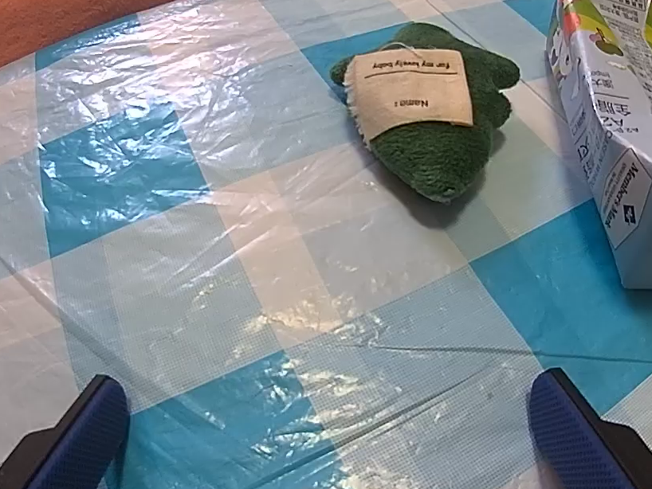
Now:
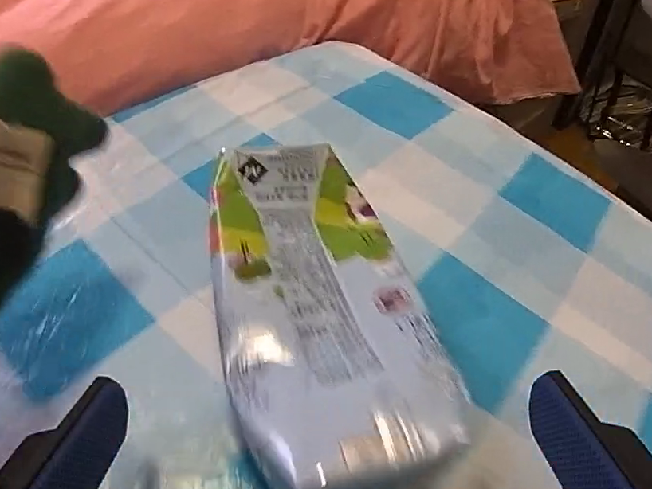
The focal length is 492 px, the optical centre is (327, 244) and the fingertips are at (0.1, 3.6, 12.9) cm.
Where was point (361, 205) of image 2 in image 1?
out of view
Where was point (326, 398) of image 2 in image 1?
out of view
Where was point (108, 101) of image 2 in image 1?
out of view
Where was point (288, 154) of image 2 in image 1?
out of view
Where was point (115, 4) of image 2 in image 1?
out of view
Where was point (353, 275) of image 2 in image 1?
out of view
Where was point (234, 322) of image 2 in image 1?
[599, 77]
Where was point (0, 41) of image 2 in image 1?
out of view
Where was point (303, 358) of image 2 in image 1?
out of view
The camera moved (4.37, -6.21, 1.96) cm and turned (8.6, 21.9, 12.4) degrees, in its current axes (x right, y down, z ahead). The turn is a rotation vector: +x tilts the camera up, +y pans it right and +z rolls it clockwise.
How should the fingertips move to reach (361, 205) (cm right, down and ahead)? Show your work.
In image 1: out of view, so can't triangulate
Estimated depth ~ 17.9 cm
Right of the camera = (x - centre x) * depth / focal length = (361 - 327) * 17.9 / 492 = 1.2 cm
Down from the camera = (y - centre y) * depth / focal length = (205 - 244) * 17.9 / 492 = -1.4 cm
Offset = (right, down, depth) - fingertips = (1.2, -1.4, 17.9) - (0.1, 3.6, 12.9) = (1.1, -5.0, 5.0) cm
Between the fingers? no
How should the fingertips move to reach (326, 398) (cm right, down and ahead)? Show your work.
In image 1: out of view, so can't triangulate
Estimated depth ~ 11.4 cm
Right of the camera = (x - centre x) * depth / focal length = (326 - 327) * 11.4 / 492 = 0.0 cm
Down from the camera = (y - centre y) * depth / focal length = (398 - 244) * 11.4 / 492 = 3.6 cm
Offset = (right, down, depth) - fingertips = (0.0, 3.6, 11.4) - (0.1, 3.6, 12.9) = (-0.1, 0.0, -1.5) cm
Between the fingers? yes
